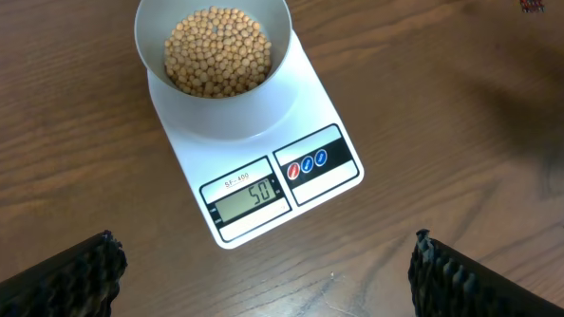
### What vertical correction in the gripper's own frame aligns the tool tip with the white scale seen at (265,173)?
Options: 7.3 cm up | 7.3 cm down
7.3 cm down

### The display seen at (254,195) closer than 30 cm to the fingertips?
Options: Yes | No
Yes

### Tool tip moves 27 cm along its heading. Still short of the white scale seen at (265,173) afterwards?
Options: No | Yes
No

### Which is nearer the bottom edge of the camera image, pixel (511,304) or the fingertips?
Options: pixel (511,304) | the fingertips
pixel (511,304)

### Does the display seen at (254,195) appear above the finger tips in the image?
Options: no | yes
yes

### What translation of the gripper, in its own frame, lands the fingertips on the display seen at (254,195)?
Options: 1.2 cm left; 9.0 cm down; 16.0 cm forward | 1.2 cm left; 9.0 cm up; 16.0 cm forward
1.2 cm left; 9.0 cm down; 16.0 cm forward

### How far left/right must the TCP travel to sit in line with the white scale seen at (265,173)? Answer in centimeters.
0.3 cm left

